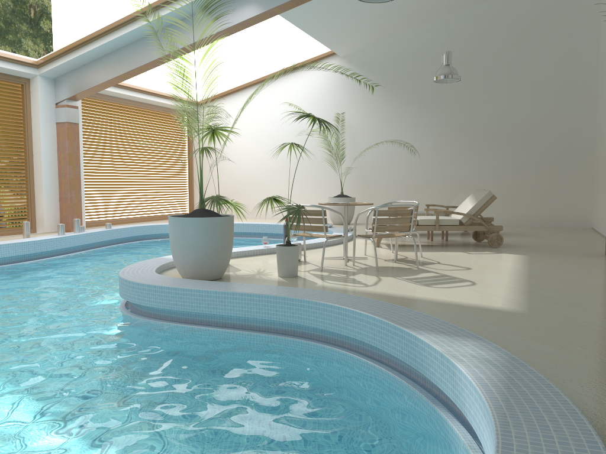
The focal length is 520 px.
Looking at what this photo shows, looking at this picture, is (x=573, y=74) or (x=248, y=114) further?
(x=248, y=114)

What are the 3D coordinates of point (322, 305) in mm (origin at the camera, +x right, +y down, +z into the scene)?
(149, 589, 3939)

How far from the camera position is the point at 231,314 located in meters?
4.36

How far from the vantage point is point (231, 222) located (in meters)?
5.26

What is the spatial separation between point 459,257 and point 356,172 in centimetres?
667

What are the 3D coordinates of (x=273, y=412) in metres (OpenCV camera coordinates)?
(-0.16, 1.00, 2.81)

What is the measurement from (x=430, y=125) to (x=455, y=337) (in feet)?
33.3

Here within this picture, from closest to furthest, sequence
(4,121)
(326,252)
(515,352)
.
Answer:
(515,352) < (326,252) < (4,121)

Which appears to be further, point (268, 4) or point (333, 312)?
point (268, 4)

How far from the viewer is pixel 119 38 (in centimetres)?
931

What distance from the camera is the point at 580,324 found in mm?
3606

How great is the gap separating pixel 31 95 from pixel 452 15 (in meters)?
9.17

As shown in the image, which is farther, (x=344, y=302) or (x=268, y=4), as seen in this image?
(x=268, y=4)

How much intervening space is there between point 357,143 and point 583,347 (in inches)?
414

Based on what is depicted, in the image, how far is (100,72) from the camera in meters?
9.94

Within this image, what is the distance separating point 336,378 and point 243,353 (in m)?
0.81

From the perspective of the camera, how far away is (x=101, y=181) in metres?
12.3

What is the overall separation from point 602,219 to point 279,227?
6.36 m

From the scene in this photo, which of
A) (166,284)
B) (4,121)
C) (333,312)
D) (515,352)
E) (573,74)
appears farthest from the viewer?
(573,74)

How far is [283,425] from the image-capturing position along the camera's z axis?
2664 mm

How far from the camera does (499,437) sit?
1.84 meters

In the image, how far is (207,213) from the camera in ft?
17.2

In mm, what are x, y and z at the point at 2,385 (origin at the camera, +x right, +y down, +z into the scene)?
(-1833, 968, 3196)
